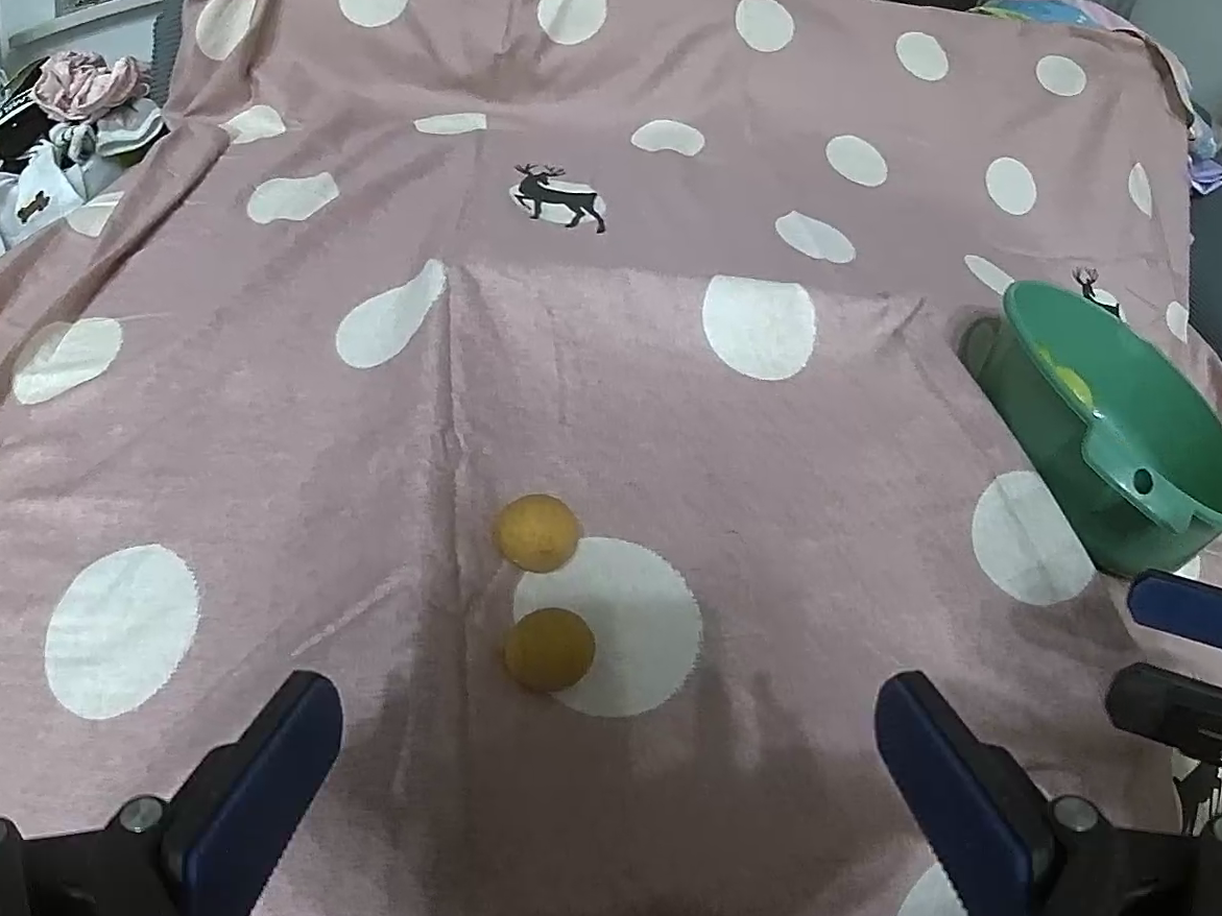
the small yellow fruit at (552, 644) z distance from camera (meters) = 0.190
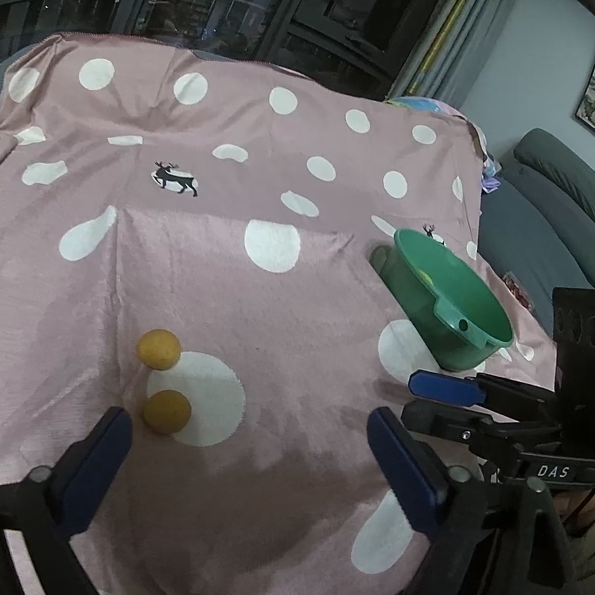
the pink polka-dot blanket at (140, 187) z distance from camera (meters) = 0.331
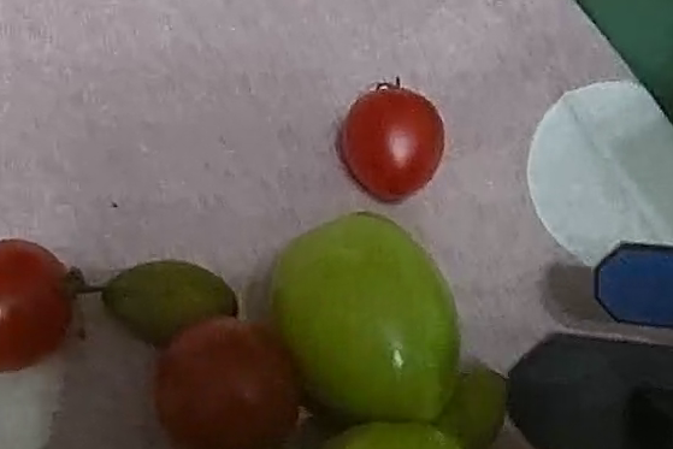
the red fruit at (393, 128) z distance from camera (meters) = 0.192
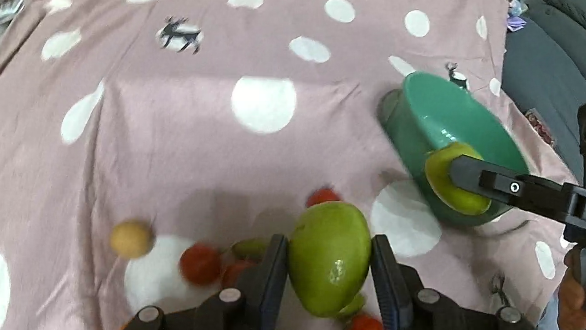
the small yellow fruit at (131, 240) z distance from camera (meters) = 0.142
